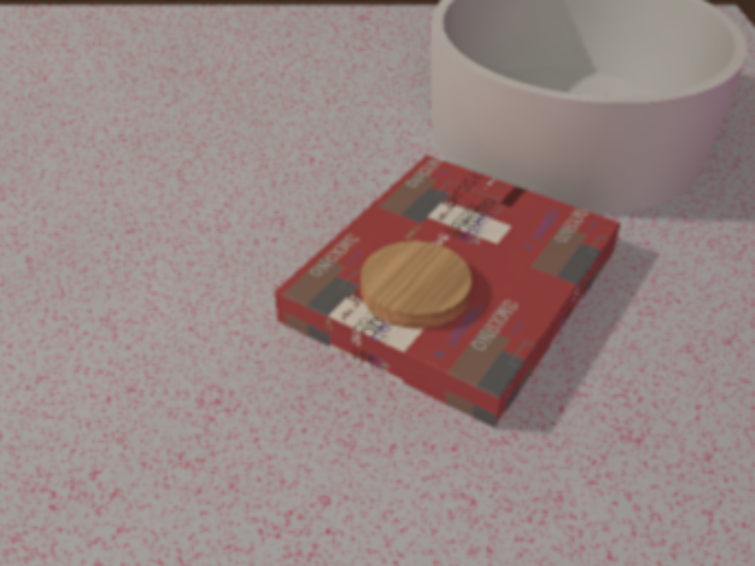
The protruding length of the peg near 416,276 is 0.6 centimeters.
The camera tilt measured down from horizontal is 42 deg.
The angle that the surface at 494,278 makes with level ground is 0 deg.
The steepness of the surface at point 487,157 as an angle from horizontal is 86 deg.
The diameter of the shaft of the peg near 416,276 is 3.6 centimeters.
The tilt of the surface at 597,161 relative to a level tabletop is 87 deg.
